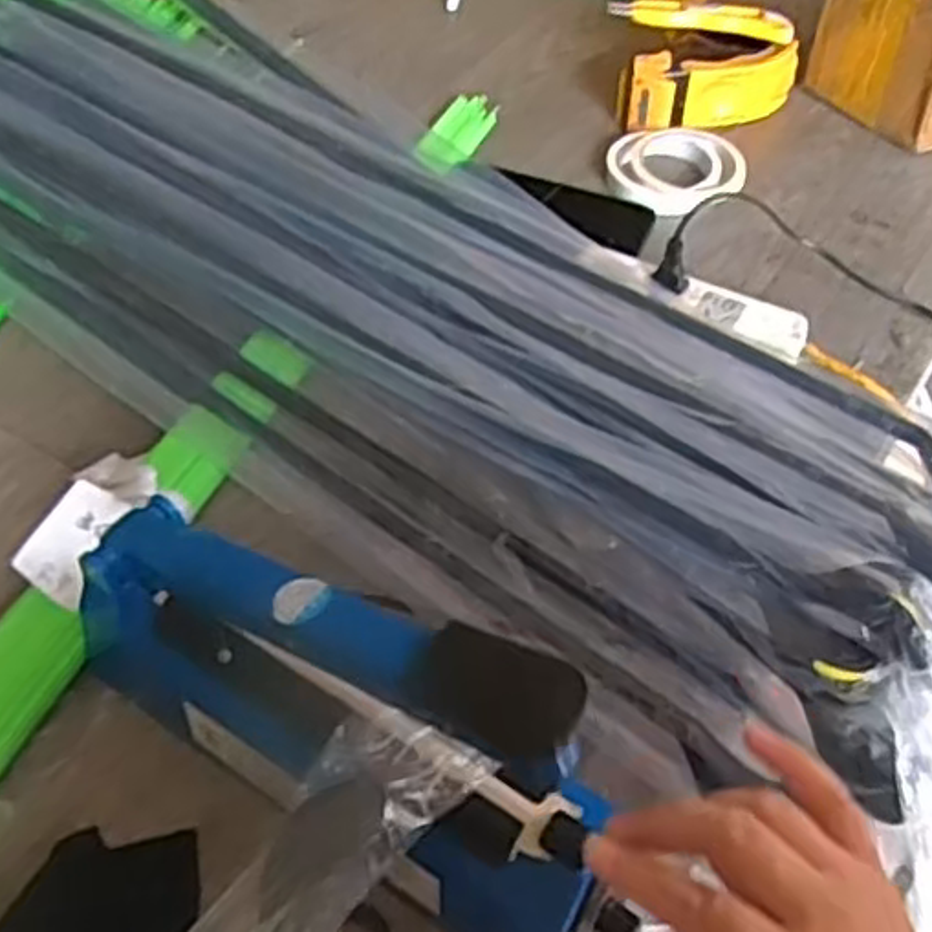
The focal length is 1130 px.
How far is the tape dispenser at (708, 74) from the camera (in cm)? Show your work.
Edges: (624, 69), (798, 69)
Physical size ≈ 14.9 cm
Size in the image = 798 − 624 = 174 px
Distance from the camera = focal length × physical size ÷ size in the image = 1130 × 14.9 ÷ 174 = 96.8 cm
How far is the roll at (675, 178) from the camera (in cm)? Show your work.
Edges: (604, 173), (747, 173)
Physical size ≈ 11.5 cm
Size in the image = 747 − 604 = 143 px
Distance from the camera = focal length × physical size ÷ size in the image = 1130 × 11.5 ÷ 143 = 90.9 cm
